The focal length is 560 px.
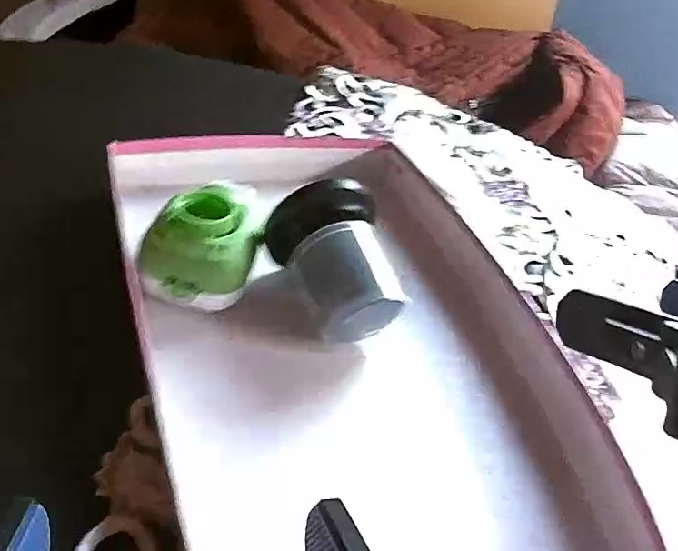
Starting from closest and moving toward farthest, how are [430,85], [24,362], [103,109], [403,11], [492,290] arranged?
1. [24,362]
2. [492,290]
3. [103,109]
4. [430,85]
5. [403,11]

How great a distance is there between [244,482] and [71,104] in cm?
33.2

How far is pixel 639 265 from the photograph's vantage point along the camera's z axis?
17.94 inches

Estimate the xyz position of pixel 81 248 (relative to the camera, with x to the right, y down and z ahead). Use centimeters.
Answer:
(-13.0, -1.6, 26.5)

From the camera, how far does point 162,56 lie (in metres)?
0.496

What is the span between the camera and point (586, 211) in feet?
1.618

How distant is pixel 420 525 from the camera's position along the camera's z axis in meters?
0.201

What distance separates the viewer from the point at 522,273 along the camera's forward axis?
1.216 ft

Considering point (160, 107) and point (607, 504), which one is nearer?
point (607, 504)

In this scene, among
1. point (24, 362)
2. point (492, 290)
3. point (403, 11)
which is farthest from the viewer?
point (403, 11)

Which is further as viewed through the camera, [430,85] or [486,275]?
[430,85]

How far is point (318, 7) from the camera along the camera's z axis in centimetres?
78.4

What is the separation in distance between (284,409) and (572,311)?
0.394 feet

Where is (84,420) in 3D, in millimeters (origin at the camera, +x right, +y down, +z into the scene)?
(-96, 55, 193)

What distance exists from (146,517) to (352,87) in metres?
0.418

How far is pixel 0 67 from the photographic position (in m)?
0.421

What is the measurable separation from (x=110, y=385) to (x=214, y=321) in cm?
5.7

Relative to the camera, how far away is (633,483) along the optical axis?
21.0cm

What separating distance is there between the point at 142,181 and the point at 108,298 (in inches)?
3.73

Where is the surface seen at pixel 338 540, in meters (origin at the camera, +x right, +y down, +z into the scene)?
(0.002, 0.048, 0.096)

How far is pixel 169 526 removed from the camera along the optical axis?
0.560 ft

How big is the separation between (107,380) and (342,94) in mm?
355

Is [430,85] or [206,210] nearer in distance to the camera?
[206,210]
